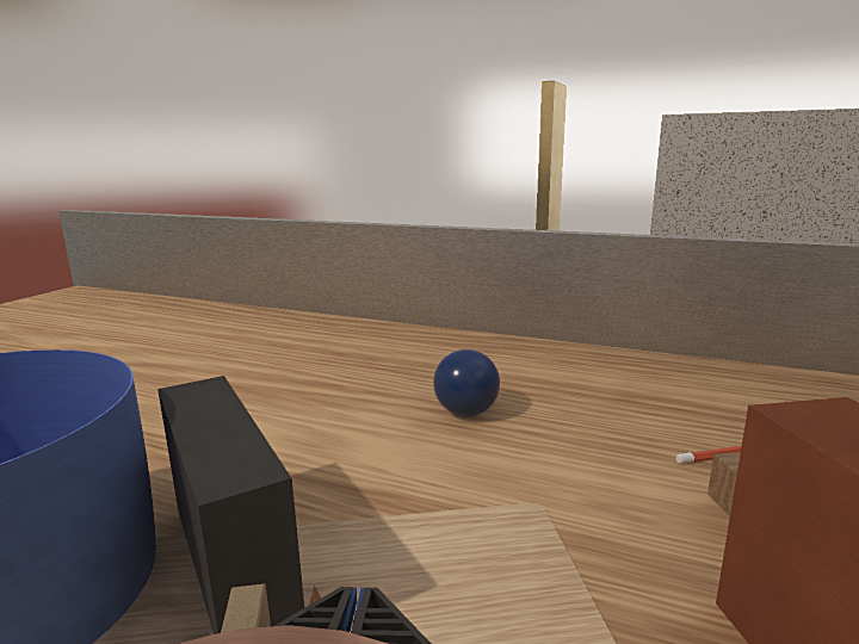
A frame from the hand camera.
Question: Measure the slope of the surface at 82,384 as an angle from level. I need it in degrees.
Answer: 90 deg

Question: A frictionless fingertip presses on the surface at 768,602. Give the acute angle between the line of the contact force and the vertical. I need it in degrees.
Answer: 90 deg

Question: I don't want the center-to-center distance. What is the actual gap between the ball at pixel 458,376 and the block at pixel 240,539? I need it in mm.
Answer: 198 millimetres

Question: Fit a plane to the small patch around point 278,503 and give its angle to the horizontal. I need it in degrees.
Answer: 90 deg

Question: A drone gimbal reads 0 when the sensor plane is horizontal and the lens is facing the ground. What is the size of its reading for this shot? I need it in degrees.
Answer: 73 deg

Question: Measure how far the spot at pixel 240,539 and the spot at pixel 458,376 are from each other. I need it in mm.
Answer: 289 millimetres

